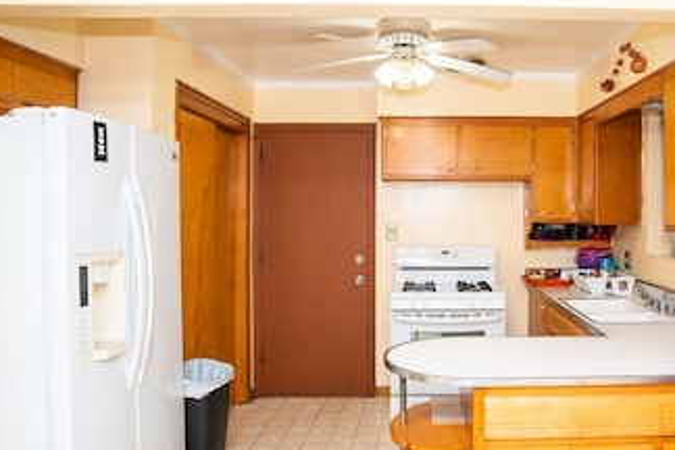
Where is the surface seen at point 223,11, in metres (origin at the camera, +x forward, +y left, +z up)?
(2.31, 0.37, 0.71)

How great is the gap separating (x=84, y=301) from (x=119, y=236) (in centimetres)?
32

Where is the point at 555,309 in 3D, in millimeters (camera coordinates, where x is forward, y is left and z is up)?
(3700, -1292, -502)

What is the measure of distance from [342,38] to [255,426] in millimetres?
2540

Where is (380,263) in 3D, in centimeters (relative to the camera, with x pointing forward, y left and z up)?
(488, -33, -30)

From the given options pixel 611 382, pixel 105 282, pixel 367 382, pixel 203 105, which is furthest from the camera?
pixel 367 382

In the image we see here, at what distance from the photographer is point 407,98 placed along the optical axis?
14.8 feet

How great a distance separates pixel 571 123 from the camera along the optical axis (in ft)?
14.5

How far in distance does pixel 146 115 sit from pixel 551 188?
271 cm

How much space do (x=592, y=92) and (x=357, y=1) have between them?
7.93 ft

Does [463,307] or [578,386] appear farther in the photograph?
[463,307]

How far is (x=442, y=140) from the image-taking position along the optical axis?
4501mm

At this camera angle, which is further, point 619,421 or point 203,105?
point 203,105

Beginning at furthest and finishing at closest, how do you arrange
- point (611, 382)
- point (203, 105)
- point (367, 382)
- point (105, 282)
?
point (367, 382)
point (203, 105)
point (105, 282)
point (611, 382)

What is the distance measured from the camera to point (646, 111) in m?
3.52

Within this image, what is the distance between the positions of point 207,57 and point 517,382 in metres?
2.81

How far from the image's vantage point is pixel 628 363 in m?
2.10

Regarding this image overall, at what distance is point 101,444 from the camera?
2.24m

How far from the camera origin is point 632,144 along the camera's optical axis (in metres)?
4.06

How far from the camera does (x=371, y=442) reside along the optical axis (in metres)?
3.89

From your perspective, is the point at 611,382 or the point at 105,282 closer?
the point at 611,382

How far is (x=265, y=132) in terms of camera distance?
5.03 meters

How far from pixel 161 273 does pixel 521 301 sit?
2.95 meters
